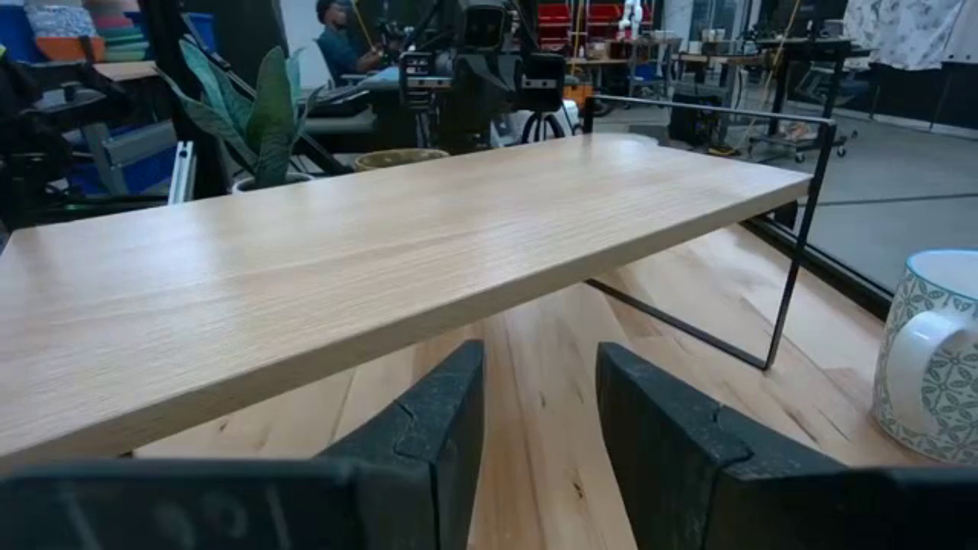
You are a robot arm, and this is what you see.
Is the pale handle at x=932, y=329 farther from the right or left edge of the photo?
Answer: Left.
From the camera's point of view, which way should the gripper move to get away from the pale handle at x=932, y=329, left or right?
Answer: Left.
